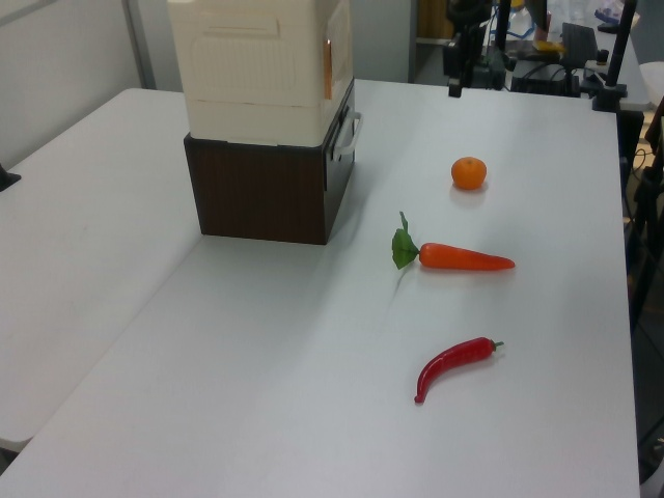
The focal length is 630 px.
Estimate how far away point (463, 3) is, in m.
0.993
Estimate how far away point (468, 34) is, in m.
1.031
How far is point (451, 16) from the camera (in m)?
1.015
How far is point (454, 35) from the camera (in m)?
1.025
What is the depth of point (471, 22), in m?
1.005
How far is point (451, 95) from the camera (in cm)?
109.4
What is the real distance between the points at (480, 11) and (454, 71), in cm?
9.8
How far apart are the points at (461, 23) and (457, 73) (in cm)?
7.7
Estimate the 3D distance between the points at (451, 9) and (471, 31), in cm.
5.4
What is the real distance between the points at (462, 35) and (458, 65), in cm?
4.7
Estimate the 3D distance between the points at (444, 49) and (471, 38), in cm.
5.5
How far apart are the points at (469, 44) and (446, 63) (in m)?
0.050
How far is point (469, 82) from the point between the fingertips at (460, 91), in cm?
2.6
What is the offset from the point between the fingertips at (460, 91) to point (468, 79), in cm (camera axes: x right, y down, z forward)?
1.5, -2.3, 0.4
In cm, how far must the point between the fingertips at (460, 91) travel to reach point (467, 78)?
2.8
